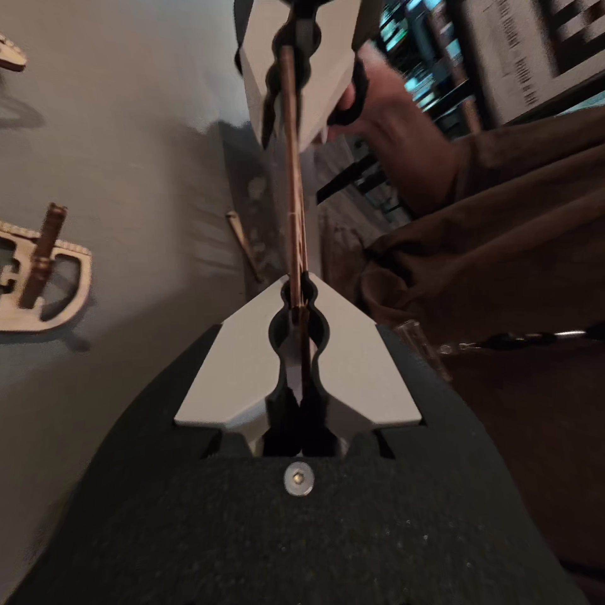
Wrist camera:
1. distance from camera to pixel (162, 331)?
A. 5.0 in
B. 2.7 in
A.
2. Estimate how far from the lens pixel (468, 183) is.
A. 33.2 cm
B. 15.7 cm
A.
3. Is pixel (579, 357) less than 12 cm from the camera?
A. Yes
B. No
B.
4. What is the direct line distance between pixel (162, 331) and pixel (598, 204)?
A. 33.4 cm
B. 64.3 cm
A.
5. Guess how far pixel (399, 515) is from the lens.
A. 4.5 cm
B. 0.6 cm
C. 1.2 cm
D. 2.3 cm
A.
